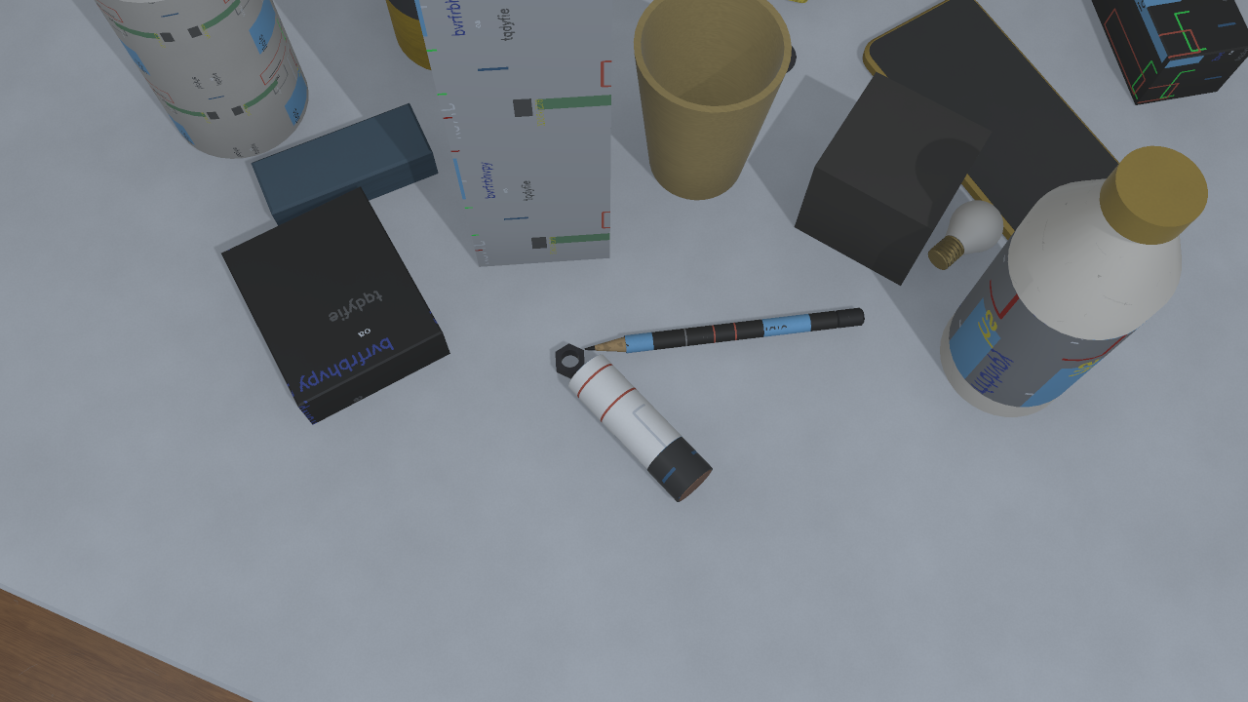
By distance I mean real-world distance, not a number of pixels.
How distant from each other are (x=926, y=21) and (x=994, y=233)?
0.126 m

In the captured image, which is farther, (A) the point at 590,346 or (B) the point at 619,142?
(B) the point at 619,142

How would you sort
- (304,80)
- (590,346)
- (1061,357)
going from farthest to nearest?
(304,80) → (590,346) → (1061,357)

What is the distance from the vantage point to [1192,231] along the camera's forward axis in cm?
54.3

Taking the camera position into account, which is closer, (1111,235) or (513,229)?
(1111,235)

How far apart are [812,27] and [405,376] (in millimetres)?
272

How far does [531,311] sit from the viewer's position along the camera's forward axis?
523 millimetres

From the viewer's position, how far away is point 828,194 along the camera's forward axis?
500 mm

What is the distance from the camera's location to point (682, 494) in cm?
47.6

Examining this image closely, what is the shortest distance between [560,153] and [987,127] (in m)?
0.232

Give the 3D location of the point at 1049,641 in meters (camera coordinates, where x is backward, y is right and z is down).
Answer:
(-0.473, 0.177, 0.121)

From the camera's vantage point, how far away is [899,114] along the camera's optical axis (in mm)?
497

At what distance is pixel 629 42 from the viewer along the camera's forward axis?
57.6 cm

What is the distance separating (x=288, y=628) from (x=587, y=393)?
0.158m

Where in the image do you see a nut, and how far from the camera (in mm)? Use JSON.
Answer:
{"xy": [568, 352], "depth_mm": 511}

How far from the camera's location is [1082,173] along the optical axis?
1.784 ft

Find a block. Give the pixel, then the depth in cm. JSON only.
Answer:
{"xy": [347, 164], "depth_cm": 52.4}

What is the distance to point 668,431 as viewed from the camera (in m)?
0.483

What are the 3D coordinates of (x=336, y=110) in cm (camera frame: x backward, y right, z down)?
(-55.9, -14.1, -11.8)
